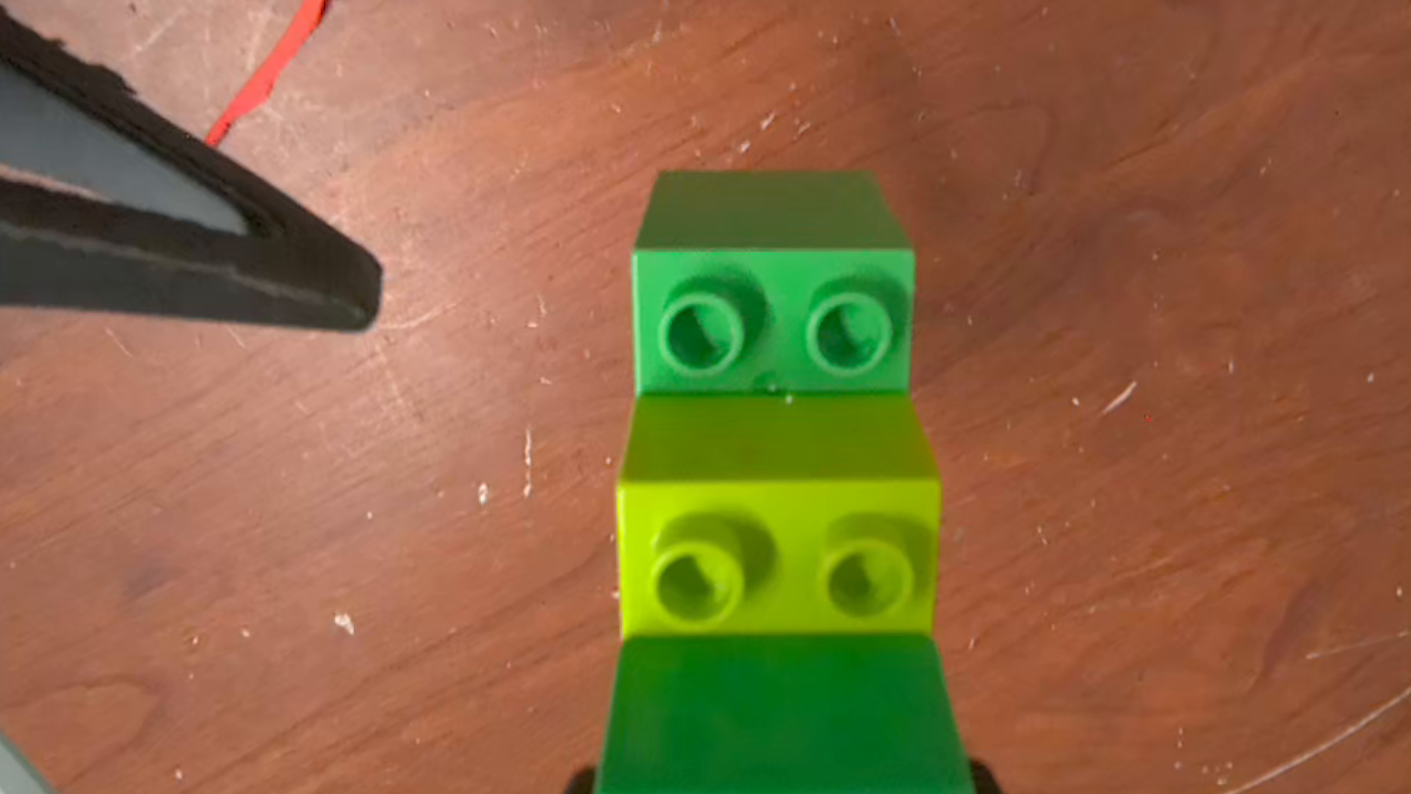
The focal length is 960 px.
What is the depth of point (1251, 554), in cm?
28.1
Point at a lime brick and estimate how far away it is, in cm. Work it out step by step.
Position in the image: (779, 491)
Endpoints: (617, 516), (938, 516)
Size in pixels = 938 - 617 = 321 px
True size ~ 3.2 cm
Distance = focal length * true size / size in pixels = 960 * 3.2 / 321 = 9.6 cm
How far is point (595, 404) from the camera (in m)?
0.25
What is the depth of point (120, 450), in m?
0.25
